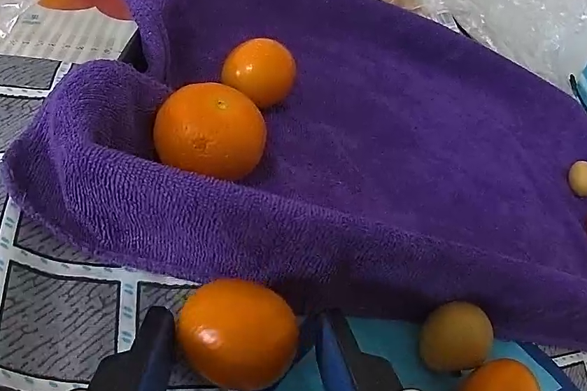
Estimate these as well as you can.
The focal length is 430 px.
Across the image, toward the smaller orange near column 259, row 70, which way does the tiny tan fruit near column 583, row 179 need to go? Left or right?
left
In the image, should the loose orange near column 238, row 333 move up or down to reach the smaller orange near column 259, row 70?
up
In this photo, would you say the tiny tan fruit near column 583, row 179 is down or up from the smaller orange near column 259, row 70?
down
The tiny tan fruit near column 583, row 179 stays put; if you carried the loose orange near column 238, row 333 there, would you move it right or left across the image?
right
Would a 1.6 centimetres gap between the fingers be wide enough for the loose orange near column 238, row 333?
no
With respect to the camera, is the smaller orange near column 259, row 70 moved farther or closer when it's brought to the loose orange near column 238, row 333?
closer
Quick one: is the tiny tan fruit near column 583, row 179 farther from the lens than the loose orange near column 238, row 333, or closer?
farther
